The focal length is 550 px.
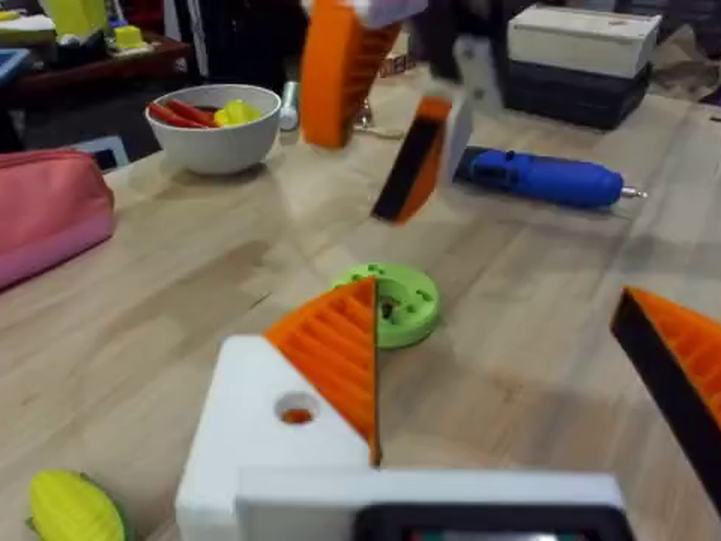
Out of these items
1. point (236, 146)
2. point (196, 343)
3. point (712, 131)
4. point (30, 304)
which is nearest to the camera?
point (196, 343)

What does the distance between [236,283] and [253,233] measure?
8.2cm

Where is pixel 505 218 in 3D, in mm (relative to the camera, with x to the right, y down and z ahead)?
(149, -53, 562)

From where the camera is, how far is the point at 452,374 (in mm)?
388

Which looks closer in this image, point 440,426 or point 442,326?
point 440,426

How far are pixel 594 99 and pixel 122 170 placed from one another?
0.613 metres

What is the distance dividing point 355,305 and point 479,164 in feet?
1.510

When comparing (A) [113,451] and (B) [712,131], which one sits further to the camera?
(B) [712,131]

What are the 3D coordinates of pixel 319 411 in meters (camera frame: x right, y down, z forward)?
(-0.010, 0.035, 0.134)

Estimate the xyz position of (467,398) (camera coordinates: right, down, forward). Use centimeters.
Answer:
(7.3, 8.7, 37.0)

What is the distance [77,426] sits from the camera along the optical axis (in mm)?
357

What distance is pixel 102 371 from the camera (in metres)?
0.395

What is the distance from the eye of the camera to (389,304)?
419 millimetres

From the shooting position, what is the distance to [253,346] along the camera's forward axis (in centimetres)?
15.3

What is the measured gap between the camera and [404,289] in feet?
1.443

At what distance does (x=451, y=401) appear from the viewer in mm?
369

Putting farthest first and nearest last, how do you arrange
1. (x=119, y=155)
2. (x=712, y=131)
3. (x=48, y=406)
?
(x=119, y=155)
(x=712, y=131)
(x=48, y=406)

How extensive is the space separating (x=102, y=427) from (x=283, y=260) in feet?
0.687

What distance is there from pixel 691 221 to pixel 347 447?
1.815 feet

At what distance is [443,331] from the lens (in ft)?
1.397

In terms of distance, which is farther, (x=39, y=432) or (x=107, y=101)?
(x=107, y=101)

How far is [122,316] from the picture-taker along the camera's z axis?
17.52 inches

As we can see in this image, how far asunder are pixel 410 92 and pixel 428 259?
481mm
